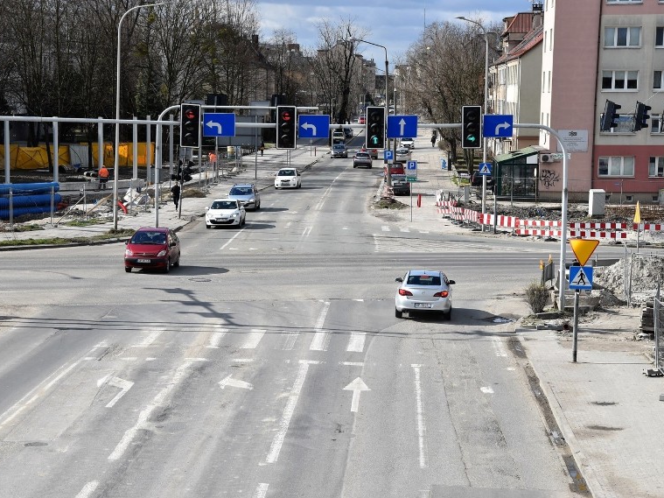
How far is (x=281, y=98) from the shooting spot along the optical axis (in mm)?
40753

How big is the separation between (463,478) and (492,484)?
17.9 inches

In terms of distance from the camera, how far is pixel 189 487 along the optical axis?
43.5ft

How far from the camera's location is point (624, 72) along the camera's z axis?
62.9 meters

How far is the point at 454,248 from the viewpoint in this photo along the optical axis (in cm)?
4299

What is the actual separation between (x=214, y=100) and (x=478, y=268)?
46.3ft

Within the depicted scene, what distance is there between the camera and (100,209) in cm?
5433

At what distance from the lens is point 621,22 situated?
62132 millimetres

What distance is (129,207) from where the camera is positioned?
185ft

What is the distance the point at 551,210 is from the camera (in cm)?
5786

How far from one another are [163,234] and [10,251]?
8.84 m

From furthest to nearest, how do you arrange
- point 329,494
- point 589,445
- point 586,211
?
point 586,211 > point 589,445 > point 329,494

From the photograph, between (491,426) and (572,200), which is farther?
(572,200)

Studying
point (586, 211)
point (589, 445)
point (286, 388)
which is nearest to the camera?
point (589, 445)

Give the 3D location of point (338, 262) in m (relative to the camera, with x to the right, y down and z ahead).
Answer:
(0.24, 0.51, 37.62)

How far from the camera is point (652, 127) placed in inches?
2472

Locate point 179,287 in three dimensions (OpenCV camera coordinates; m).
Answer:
(-4.82, 1.22, 30.93)

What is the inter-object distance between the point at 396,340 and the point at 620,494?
37.1 feet

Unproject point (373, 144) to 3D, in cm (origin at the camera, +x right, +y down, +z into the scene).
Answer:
(145, -360, 3375)

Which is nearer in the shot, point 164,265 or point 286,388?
point 286,388

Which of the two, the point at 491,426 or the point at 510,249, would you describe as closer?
the point at 491,426

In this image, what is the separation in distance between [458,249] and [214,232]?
12291 millimetres

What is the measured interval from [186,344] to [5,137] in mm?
36852
